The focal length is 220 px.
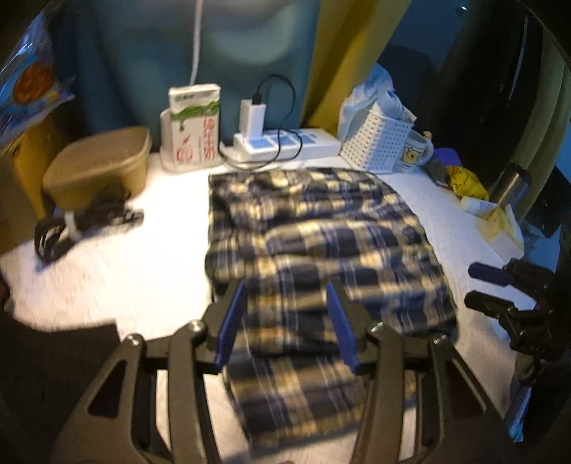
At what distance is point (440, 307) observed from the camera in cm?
16.4

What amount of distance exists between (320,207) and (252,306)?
113 mm

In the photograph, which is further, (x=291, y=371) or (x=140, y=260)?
(x=140, y=260)

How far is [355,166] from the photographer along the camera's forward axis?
357mm

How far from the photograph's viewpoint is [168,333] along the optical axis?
14.6 centimetres

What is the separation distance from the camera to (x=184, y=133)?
0.784 feet

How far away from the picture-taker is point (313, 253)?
0.578ft

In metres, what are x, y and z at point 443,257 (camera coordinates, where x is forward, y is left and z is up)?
(0.262, -0.241, -0.037)

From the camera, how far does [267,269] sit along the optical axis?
0.162 metres

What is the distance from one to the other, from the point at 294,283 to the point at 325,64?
0.331 meters

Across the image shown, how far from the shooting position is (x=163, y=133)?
0.851ft

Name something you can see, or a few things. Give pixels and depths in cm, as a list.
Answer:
- printed paper carton [195, 125]: 23.8 cm
- matt brown lidded box [96, 166]: 17.9 cm
- pants [321, 250]: 17.8 cm

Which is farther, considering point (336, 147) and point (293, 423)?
point (336, 147)

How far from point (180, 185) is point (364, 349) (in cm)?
26.9

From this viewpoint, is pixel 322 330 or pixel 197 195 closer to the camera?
pixel 322 330

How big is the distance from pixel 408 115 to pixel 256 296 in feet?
1.170

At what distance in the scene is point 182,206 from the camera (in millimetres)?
237

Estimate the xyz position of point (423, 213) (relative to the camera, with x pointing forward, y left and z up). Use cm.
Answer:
(31.8, -24.2, 3.2)
